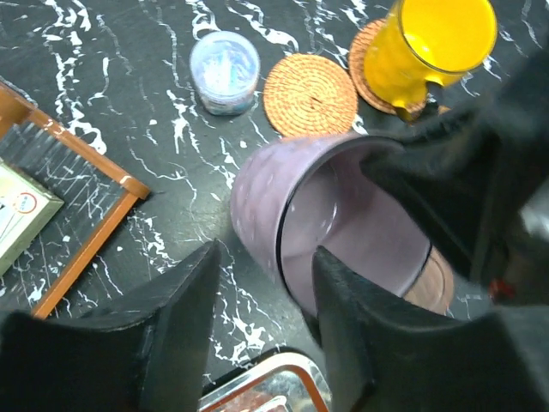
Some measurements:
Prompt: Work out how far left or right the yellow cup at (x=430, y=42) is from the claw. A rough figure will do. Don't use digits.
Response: Right seventeen centimetres

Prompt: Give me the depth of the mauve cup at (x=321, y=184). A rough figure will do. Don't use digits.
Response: Twenty-one centimetres

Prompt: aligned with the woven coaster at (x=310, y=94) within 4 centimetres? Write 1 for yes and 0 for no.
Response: 0

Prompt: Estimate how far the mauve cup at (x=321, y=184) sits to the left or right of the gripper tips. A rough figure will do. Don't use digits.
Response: Right three centimetres

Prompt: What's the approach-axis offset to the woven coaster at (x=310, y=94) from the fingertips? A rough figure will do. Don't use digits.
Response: Twenty-three centimetres

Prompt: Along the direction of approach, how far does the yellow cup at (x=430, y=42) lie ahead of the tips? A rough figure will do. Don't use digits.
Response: Twenty-seven centimetres

